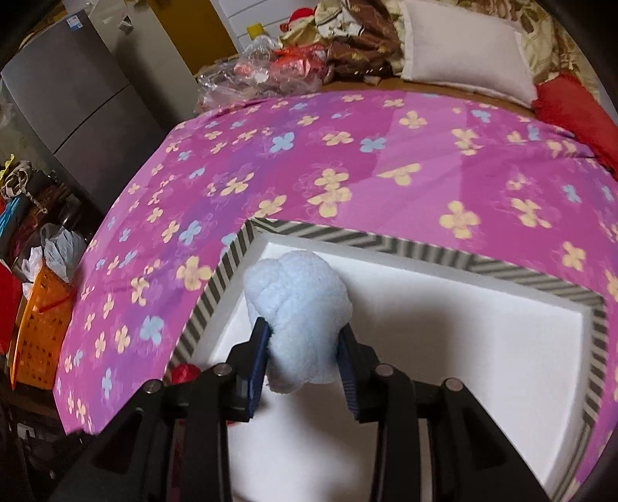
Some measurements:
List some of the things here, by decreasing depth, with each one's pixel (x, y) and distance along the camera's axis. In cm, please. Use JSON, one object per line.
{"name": "clear plastic bag", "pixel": [257, 72], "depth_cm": 55.6}
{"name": "clear plastic bag", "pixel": [299, 69], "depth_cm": 48.9}
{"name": "pink floral bedsheet", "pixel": [487, 180], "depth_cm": 17.4}

